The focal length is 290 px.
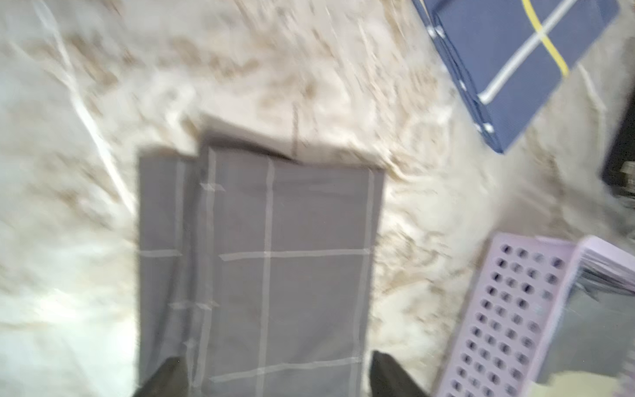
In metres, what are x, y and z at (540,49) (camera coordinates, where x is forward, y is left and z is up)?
(0.329, -0.224, 0.143)

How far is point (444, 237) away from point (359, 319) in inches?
4.93

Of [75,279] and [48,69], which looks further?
[75,279]

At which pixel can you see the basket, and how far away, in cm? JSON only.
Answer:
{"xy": [500, 329], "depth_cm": 31.2}

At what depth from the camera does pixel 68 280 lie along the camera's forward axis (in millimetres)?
184

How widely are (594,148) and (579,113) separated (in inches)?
2.13

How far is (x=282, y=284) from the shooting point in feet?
0.79

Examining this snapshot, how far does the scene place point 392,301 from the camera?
31.2 centimetres

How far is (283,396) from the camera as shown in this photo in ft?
0.84

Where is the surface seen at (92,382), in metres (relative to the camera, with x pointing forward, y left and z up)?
(0.200, 0.169, -0.129)

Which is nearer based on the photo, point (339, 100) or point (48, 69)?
point (48, 69)

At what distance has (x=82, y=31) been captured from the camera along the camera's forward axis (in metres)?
0.17

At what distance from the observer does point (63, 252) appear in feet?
0.59

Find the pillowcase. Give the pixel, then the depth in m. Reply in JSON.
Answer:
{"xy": [274, 270], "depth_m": 0.236}

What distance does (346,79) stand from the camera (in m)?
0.25

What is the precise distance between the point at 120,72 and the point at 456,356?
40.2 cm

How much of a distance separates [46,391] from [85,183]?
0.14 meters

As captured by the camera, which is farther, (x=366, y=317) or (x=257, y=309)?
(x=366, y=317)

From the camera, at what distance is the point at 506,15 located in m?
0.30
